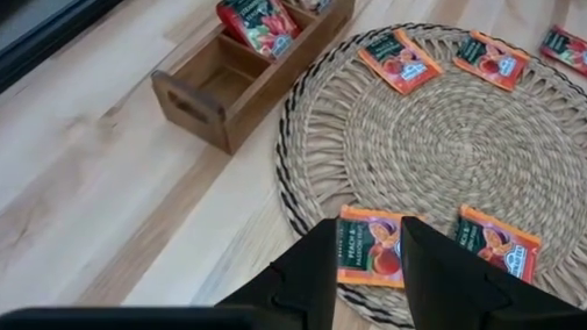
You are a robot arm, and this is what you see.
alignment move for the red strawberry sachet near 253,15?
9.2 cm to the left, 7.2 cm up
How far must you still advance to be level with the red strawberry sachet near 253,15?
29.7 cm
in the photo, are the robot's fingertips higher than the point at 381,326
yes
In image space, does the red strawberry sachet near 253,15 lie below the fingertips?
no
